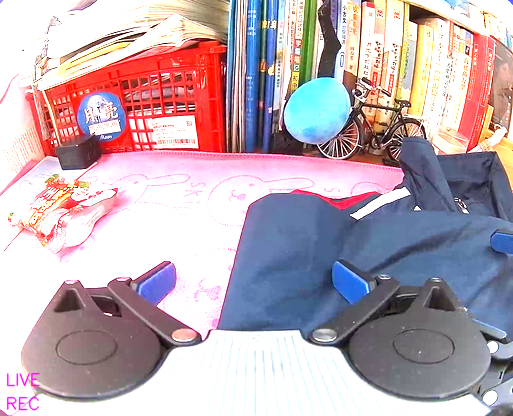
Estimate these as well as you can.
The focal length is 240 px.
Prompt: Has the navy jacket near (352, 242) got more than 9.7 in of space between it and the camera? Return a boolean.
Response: False

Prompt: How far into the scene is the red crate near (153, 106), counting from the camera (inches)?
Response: The depth is 9.9 in.

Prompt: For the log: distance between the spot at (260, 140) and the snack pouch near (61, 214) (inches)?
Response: My estimate is 9.1 in.

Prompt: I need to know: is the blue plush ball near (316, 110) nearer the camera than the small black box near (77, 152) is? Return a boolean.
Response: True

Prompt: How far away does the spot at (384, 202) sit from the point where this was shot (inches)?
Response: I'd say 7.3 in.

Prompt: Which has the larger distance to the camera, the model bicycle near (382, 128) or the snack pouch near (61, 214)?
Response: The model bicycle, by depth.

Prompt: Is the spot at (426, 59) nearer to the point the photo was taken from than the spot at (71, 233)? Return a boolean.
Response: False

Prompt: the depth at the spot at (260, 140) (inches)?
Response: That's 11.1 in.

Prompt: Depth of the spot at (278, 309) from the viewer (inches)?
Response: Around 4.4 in.

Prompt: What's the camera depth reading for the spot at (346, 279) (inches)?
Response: Looks like 4.5 in.

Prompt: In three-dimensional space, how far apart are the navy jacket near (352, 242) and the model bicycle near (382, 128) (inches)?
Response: About 7.8 in, straight-line.

